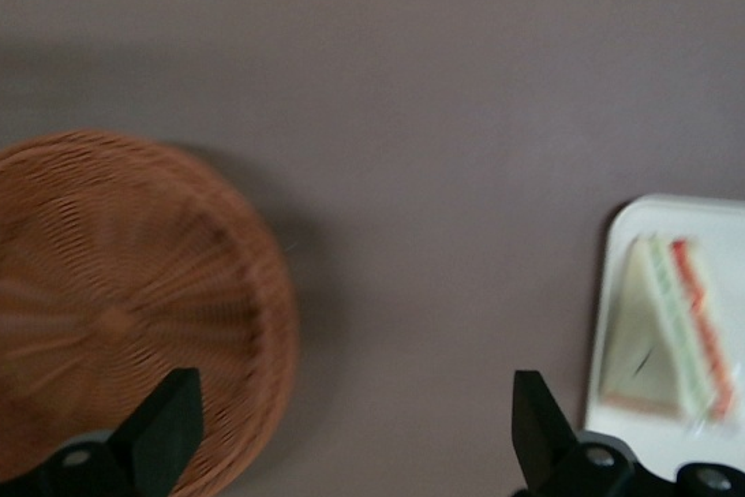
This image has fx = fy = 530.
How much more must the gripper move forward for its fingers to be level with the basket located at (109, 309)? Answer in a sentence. The axial distance from the jaws to the basket located at (109, 309) is 252 millimeters.
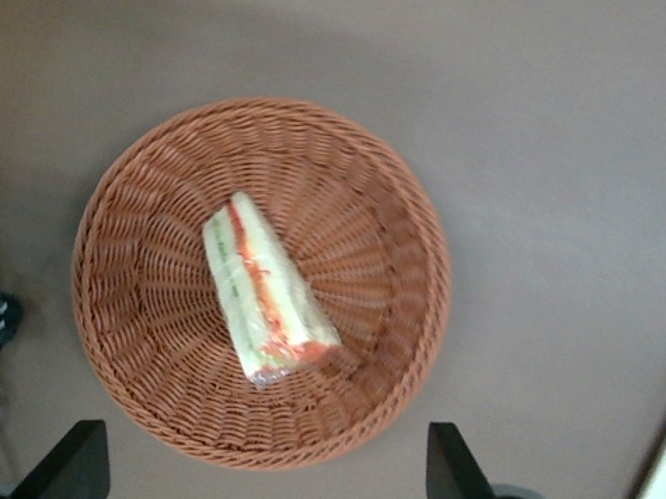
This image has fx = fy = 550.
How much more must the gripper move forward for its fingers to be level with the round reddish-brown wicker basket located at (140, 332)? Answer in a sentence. The axial distance from the jaws to the round reddish-brown wicker basket located at (140, 332) is 296 millimeters.
